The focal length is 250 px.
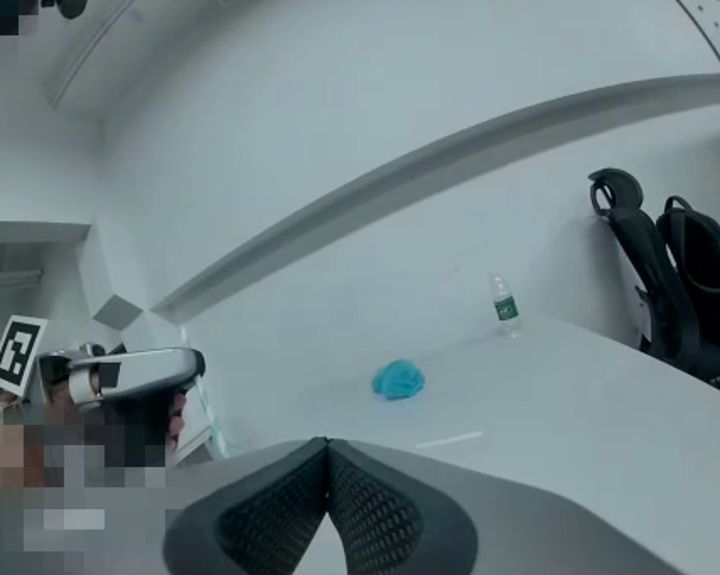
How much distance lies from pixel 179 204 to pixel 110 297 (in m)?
0.695

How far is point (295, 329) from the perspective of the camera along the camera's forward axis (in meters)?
1.210

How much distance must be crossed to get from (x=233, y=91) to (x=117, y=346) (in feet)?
6.431

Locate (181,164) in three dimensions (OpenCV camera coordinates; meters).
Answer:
(-0.956, -0.709, 1.155)

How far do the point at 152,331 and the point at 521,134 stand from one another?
7.191ft

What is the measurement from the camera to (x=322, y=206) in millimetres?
1115

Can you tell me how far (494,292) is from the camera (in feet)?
2.605

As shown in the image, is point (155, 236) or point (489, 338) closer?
point (489, 338)

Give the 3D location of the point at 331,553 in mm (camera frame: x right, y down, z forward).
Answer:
(-30, 378, 249)

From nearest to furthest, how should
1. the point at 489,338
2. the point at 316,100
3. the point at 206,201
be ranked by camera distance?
1. the point at 489,338
2. the point at 316,100
3. the point at 206,201

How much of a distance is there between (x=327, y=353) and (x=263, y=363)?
376mm

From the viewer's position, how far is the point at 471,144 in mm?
1016

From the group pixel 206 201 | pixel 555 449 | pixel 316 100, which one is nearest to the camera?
pixel 555 449

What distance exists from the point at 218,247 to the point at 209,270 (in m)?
0.155

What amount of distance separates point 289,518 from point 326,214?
1176 millimetres

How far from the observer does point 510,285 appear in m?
1.032

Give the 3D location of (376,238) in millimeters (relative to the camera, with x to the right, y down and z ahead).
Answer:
(75, -216, 1126)

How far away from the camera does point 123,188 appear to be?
49.54 inches

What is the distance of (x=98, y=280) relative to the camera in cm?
111.2

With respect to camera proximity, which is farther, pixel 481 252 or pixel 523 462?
pixel 481 252

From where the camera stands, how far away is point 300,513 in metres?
0.074

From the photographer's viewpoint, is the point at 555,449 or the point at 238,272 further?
the point at 238,272

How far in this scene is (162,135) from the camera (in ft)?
3.866
